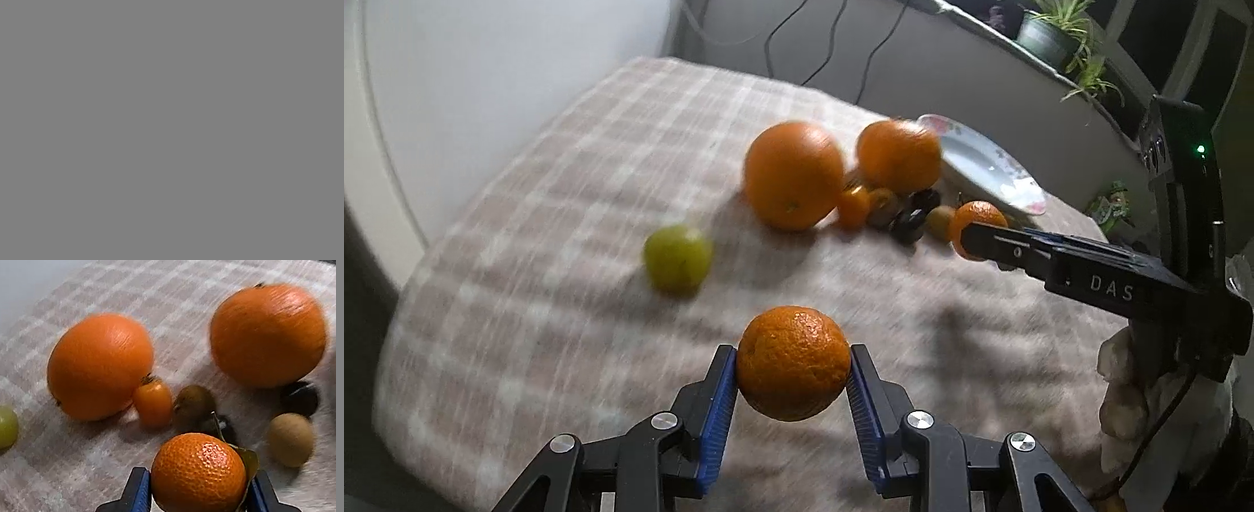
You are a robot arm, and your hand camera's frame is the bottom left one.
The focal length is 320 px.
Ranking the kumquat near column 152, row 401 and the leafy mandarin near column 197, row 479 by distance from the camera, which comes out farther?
the kumquat
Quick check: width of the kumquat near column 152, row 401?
0.025 meters
